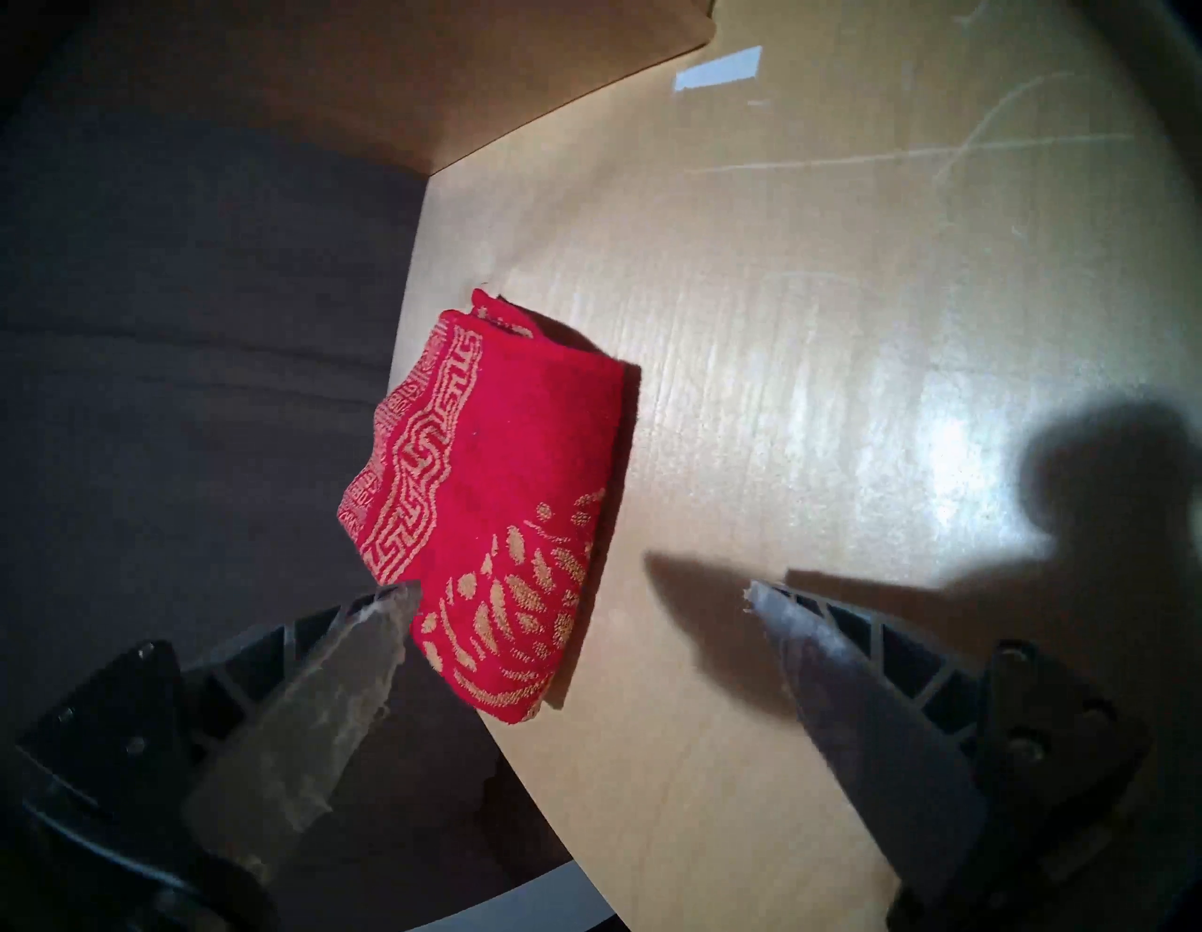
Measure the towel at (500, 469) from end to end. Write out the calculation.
Real size ~ 18.7 cm
Edge pixels: (430, 662), (555, 321)
Apparent size = sqrt((555 - 430)**2 + (662 - 321)**2) = 363 px
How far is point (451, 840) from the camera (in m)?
1.752
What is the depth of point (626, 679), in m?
0.187
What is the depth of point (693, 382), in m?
0.167
